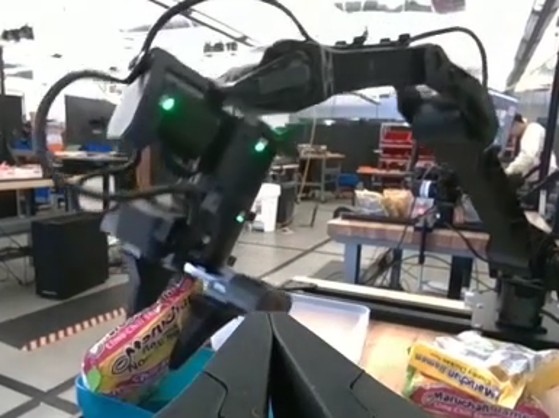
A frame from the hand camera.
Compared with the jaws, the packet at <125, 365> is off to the left.
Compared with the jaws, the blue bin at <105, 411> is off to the left.
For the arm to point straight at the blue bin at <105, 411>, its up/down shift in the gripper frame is 18 centimeters down.
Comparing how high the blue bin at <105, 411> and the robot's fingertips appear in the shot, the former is lower.
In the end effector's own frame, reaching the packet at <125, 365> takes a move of 9 centimeters left, 15 centimeters down and 22 centimeters forward.
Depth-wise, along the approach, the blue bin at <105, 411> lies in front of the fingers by 20 centimeters.
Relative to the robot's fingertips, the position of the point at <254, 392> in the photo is lower.
